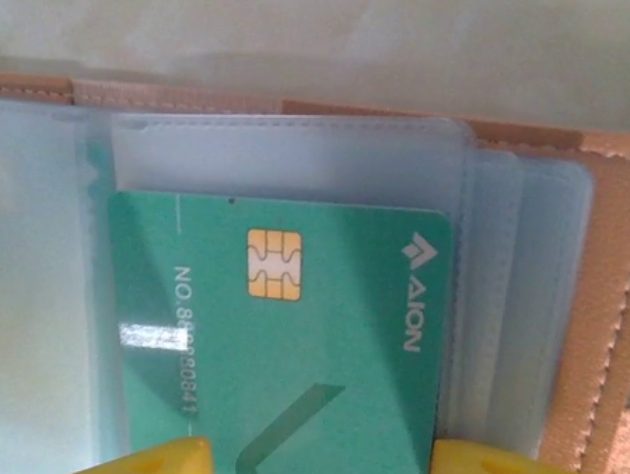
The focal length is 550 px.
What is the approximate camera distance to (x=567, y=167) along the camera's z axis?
74mm

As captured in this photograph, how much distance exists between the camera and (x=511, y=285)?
7.9 cm

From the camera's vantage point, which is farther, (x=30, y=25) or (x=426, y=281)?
(x=30, y=25)

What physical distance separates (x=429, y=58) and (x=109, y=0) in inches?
2.33

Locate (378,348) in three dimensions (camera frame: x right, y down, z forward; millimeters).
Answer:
(10, 17, 84)

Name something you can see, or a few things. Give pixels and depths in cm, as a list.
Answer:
- teal card (296, 323): 8.7 cm

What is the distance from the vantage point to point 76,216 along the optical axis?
103 millimetres

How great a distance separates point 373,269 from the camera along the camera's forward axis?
0.082 m

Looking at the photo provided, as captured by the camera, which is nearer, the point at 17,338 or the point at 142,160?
the point at 142,160

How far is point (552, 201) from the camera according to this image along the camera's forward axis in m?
0.075

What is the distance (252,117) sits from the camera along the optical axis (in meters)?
0.087

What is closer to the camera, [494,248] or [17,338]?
[494,248]

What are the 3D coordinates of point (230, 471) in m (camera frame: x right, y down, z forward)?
(-0.015, 0.042, 0.097)

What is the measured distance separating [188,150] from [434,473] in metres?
0.067

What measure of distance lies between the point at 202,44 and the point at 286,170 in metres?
0.030

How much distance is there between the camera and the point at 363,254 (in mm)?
81

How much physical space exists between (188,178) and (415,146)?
0.038 m

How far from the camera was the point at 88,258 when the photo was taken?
104 millimetres
